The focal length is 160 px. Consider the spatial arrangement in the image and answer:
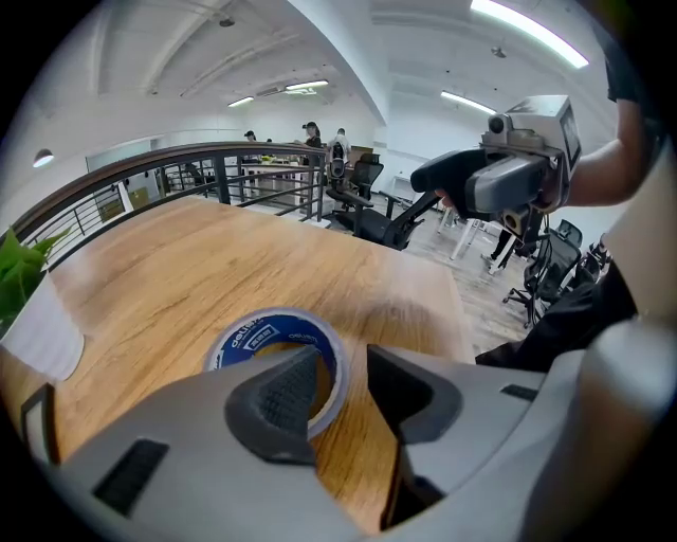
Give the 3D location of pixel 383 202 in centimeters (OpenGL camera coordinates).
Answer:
(109.1, 162.9, -375.8)

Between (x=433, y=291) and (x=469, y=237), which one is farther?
(x=469, y=237)

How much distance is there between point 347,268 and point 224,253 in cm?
20.6

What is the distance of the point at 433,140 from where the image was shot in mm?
3024

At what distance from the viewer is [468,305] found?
128.1cm

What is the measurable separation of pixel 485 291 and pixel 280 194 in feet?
7.893

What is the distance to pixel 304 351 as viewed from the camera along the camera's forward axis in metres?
0.094

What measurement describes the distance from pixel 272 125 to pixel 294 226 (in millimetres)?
5986

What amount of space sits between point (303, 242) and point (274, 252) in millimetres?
59

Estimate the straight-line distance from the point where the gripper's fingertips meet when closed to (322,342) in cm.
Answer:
2.7

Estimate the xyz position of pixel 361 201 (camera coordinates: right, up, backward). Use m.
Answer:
(0.151, 0.469, -1.076)

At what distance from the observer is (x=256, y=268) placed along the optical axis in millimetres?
216

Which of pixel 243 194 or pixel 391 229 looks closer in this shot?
pixel 391 229

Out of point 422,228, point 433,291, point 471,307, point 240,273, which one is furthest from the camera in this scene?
point 422,228

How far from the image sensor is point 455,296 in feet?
0.746

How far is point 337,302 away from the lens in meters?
0.190

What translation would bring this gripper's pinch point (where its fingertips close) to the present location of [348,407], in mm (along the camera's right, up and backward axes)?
(-1, -56, 8)

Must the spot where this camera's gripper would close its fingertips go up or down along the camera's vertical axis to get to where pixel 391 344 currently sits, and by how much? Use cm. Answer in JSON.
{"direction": "down", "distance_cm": 2.6}

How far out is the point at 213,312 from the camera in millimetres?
145

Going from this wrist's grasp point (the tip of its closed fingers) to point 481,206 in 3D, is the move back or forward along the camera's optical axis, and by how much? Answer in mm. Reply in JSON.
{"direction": "back", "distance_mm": 20}

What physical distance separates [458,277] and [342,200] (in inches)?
68.34

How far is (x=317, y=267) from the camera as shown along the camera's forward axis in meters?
0.239

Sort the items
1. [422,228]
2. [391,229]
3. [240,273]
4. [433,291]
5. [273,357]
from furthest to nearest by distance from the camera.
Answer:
[422,228] > [391,229] > [433,291] > [240,273] > [273,357]

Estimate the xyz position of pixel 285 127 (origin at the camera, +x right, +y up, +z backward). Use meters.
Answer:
(-1.676, 4.302, -3.815)

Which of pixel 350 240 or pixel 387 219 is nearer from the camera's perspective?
pixel 350 240

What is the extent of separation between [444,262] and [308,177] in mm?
2019

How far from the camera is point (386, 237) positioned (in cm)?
112.3
